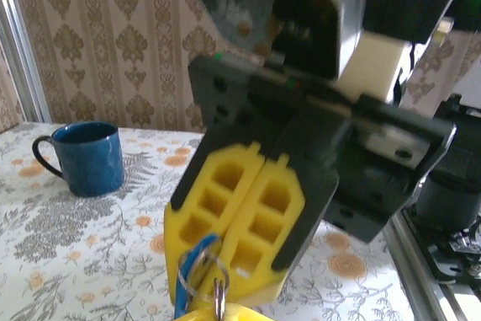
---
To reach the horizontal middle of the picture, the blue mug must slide right.
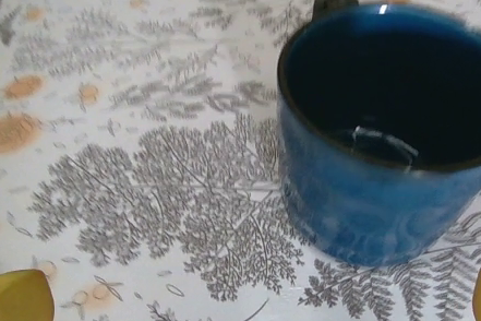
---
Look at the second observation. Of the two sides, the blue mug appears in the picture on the right.
